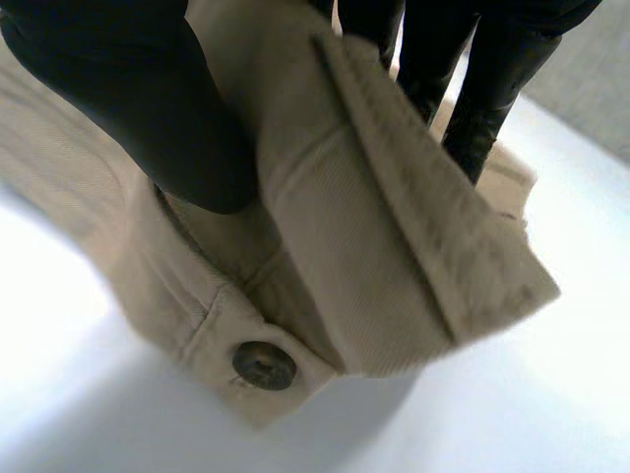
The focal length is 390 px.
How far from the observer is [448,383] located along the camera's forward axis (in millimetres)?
203

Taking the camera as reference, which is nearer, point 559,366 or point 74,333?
point 74,333

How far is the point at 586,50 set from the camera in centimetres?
56.9

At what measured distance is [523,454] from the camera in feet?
0.646

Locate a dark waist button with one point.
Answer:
(263,364)

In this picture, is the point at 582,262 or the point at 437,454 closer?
the point at 437,454

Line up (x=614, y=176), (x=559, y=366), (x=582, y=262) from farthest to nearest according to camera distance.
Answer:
1. (x=614, y=176)
2. (x=582, y=262)
3. (x=559, y=366)

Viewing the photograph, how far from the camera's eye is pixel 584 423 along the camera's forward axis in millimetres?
220

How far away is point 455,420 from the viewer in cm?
19.4

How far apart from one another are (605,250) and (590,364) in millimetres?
163

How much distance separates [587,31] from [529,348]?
0.557 metres

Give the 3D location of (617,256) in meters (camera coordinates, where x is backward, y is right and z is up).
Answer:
(-0.359, 0.287, -0.022)

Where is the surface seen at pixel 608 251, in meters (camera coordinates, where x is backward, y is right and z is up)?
(-0.359, 0.278, -0.017)

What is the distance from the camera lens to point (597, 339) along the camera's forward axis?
0.262 m

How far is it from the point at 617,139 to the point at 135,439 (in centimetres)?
73.1

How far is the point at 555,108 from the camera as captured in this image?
620 mm

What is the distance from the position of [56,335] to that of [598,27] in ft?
2.397

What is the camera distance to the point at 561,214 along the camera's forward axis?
1.219ft
